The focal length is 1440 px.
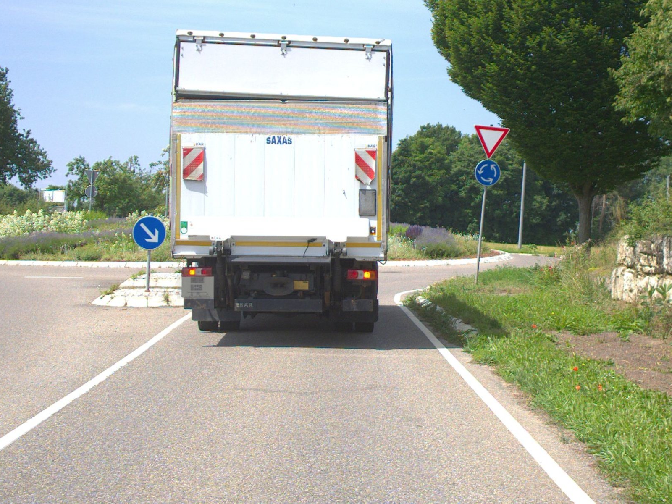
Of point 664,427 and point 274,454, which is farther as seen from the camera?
point 664,427

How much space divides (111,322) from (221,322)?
2.47 meters

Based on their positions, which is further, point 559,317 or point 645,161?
point 645,161

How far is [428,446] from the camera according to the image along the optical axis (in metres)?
9.69

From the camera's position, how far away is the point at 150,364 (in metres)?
14.8

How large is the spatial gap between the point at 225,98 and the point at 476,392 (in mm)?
5856

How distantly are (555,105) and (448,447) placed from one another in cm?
2386

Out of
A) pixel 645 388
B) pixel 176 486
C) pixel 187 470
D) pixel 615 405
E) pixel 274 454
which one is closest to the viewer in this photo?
pixel 176 486

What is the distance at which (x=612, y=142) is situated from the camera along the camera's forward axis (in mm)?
32901

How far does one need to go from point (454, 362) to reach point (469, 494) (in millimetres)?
7715

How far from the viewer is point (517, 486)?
27.6ft

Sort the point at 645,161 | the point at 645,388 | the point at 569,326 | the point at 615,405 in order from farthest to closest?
the point at 645,161, the point at 569,326, the point at 645,388, the point at 615,405

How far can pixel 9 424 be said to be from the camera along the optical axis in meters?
10.3

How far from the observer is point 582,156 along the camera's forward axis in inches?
1323

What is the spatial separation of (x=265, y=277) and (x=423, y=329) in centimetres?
379

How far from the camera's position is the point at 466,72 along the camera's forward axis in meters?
34.7

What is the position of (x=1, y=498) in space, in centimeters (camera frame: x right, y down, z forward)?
(-177, 129, 761)

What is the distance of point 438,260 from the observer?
45279mm

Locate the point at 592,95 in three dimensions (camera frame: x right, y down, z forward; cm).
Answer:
(580, -352, 3248)

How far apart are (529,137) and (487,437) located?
23893mm

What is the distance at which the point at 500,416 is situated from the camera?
11.3 m

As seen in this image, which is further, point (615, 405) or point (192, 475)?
point (615, 405)

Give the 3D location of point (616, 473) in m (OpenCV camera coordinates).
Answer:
(1.70, 1.34, 8.74)
